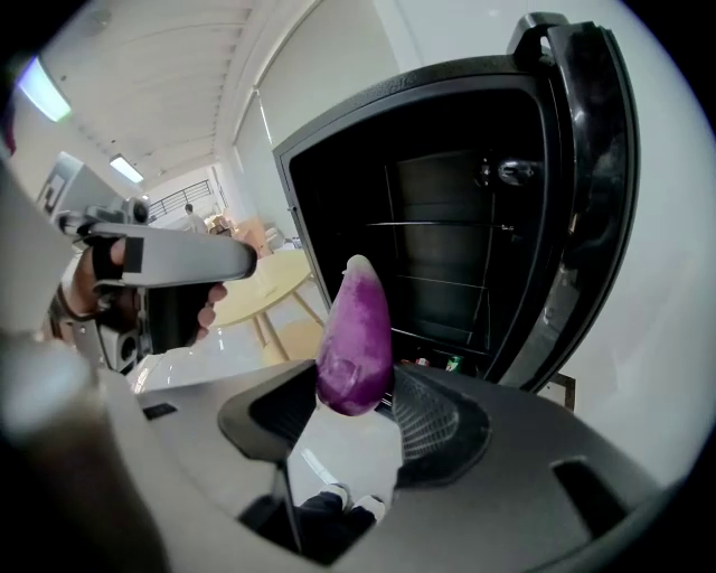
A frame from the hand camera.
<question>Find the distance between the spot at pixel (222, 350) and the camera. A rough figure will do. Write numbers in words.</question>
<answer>one hundred forty-two centimetres</answer>
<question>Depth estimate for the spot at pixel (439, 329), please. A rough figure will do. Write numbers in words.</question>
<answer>sixty-two centimetres</answer>
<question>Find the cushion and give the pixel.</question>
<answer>not in view</answer>
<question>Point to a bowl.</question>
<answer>no bowl in this image</answer>
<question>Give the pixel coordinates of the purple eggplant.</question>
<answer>(355, 335)</answer>
